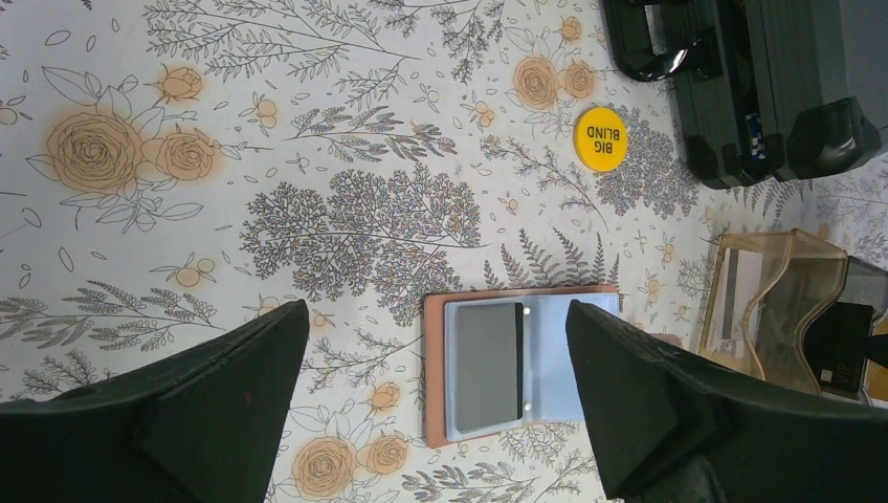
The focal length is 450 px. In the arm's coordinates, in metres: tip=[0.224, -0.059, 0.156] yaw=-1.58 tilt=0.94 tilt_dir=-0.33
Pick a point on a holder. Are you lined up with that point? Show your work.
Holder: at (436, 367)
Where the gripper would land if lowered vertically: (349, 285)
Error right in the picture ≈ 0.058 m
Error up in the picture ≈ -0.056 m
Picture right, in the arm's axes = (cos(yaw), sin(yaw)) = (cos(-1.58), sin(-1.58)) = (-0.009, -1.000)
Picture up, in the arm's axes = (-sin(yaw), cos(yaw)) = (1.000, -0.009)
Move = error right * picture right + error up * picture up = 0.058 * (-0.009, -1.000) + (-0.056) * (1.000, -0.009) = (-0.057, -0.057) m
Target = tip + move = (0.224, -0.059) + (-0.057, -0.057) = (0.167, -0.116) m
Length of the move = sqrt((-0.057)^2 + (-0.057)^2) = 0.081 m
Lined up (within 0.02 m)? 0.081 >= 0.02, so no
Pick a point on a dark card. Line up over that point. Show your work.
Dark card: at (487, 367)
Where the gripper would land if lowered vertically: (349, 285)
Error right in the picture ≈ 0.095 m
Error up in the picture ≈ -0.058 m
Picture right, in the arm's axes = (cos(yaw), sin(yaw)) = (cos(-1.58), sin(-1.58)) = (-0.009, -1.000)
Picture up, in the arm's axes = (-sin(yaw), cos(yaw)) = (1.000, -0.009)
Move = error right * picture right + error up * picture up = 0.095 * (-0.009, -1.000) + (-0.058) * (1.000, -0.009) = (-0.059, -0.094) m
Target = tip + move = (0.224, -0.059) + (-0.059, -0.094) = (0.165, -0.153) m
Length of the move = sqrt((-0.059)^2 + (-0.094)^2) = 0.111 m
Lined up already (within 0.02 m)? 0.111 >= 0.02, so no
